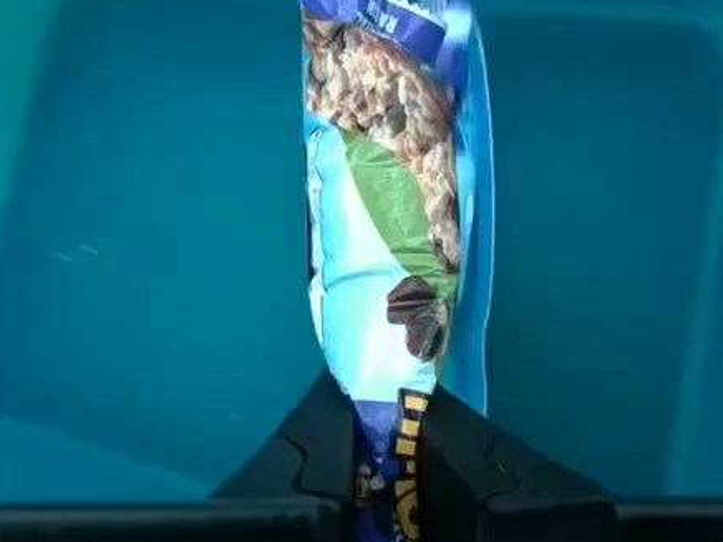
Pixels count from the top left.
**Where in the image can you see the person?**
The camera can't see the person from here.

**Give me the depth of pixel (655,148). Use m.**
Looks like 0.154 m.

